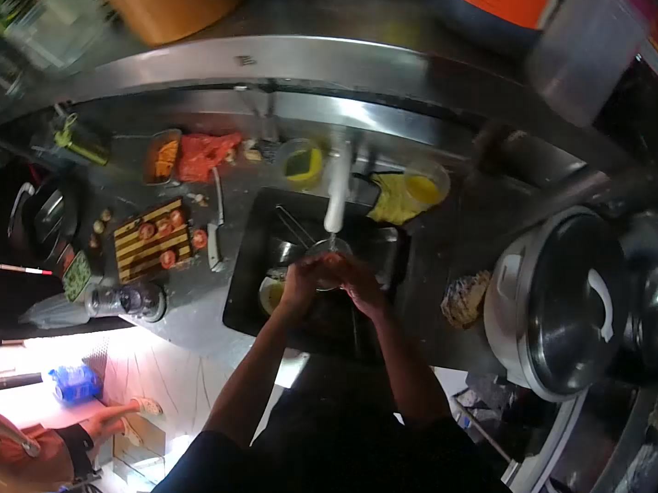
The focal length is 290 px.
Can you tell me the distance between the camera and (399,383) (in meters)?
0.461

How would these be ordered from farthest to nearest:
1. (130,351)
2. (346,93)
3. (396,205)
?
(130,351)
(396,205)
(346,93)

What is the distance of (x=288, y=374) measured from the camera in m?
0.693

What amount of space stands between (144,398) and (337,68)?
7.291 feet

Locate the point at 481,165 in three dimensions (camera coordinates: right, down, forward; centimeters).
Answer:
(38.5, -19.7, 61.3)

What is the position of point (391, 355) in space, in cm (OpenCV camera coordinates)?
(11.8, 20.0, 48.9)

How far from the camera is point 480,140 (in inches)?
22.51

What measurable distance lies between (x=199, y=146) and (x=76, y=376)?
2.153 metres

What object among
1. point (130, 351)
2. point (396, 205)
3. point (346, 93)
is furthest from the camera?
point (130, 351)

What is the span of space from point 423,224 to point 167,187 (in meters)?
0.792

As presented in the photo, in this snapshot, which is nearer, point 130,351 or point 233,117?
point 233,117

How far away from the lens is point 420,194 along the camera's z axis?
72.2 cm

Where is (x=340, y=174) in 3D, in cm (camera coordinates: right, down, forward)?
(2.0, -12.1, 46.5)

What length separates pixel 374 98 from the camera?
55.9 cm

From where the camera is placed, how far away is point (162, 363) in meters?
1.587

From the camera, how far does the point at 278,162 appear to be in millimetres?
755

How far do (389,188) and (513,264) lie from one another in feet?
1.254

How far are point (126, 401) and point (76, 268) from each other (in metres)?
1.562

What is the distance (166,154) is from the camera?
2.581ft

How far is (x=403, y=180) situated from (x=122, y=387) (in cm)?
235.1

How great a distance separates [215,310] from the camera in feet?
2.408

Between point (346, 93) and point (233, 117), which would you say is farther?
point (233, 117)
